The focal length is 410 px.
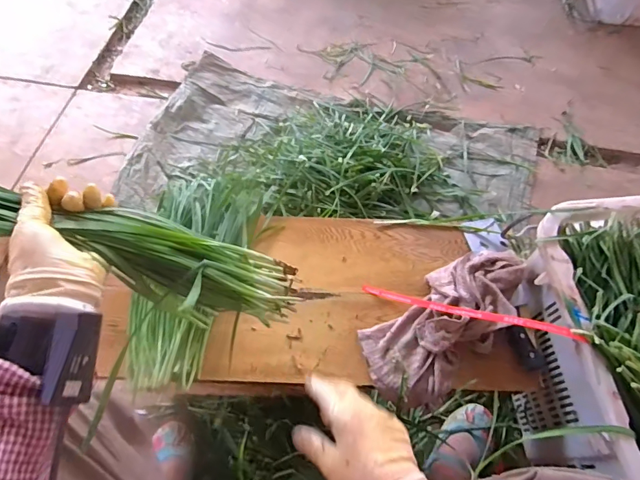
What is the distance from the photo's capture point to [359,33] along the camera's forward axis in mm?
1440

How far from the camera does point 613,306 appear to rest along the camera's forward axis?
0.609 m

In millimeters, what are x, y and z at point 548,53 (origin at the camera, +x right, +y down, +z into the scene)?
(798, -652, 1439)

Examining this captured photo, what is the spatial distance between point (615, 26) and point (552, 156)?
2.540 feet

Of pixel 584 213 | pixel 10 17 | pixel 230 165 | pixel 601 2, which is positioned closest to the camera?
pixel 584 213

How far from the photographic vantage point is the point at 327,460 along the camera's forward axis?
1.278 ft

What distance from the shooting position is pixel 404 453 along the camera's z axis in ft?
1.245

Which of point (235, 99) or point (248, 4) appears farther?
point (248, 4)

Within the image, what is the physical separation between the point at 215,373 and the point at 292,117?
2.549ft

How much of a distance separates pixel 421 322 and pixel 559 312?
21.1cm

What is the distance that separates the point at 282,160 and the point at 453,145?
504 mm

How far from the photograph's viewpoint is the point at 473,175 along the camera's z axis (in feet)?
3.774

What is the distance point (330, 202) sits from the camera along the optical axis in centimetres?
103.2

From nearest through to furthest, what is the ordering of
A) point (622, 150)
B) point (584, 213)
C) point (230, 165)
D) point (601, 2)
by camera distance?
1. point (584, 213)
2. point (230, 165)
3. point (622, 150)
4. point (601, 2)

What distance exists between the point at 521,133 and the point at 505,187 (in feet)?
0.731

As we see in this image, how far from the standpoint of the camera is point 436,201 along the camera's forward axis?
1.095 m

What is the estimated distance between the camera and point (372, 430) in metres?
0.385

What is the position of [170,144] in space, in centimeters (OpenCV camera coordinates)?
(-41.9, -26.7, 115.5)

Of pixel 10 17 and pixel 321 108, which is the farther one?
pixel 10 17

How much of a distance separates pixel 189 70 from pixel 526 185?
3.535 ft

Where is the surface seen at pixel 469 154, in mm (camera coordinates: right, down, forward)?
(431, -247, 1187)

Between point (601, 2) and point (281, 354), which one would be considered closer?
point (281, 354)

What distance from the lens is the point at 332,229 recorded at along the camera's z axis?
77.4 cm
